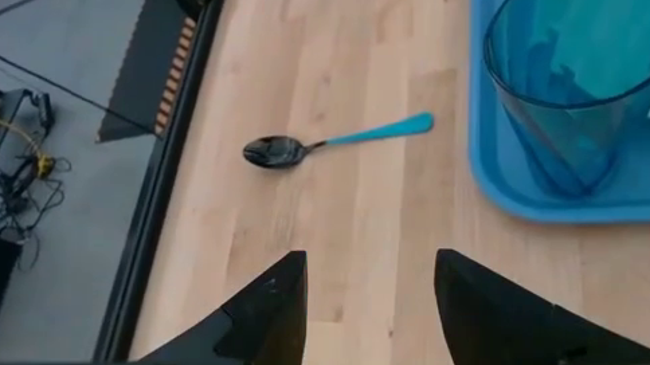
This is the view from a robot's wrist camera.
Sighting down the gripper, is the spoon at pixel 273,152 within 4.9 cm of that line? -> No.
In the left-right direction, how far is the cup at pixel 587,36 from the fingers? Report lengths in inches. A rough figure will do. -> Right: 5 in.
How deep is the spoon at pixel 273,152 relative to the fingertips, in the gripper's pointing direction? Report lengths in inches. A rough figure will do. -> Approximately 14 in.
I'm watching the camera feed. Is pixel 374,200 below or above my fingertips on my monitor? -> Above.
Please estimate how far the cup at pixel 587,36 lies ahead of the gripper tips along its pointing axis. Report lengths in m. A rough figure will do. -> Approximately 0.17 m.
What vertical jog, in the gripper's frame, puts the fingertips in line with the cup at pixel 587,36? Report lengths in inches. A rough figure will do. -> Up: 2 in.
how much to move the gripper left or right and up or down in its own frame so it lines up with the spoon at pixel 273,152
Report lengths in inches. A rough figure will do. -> Left: 3 in and down: 2 in.
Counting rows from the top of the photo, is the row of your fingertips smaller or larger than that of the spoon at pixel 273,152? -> Larger.
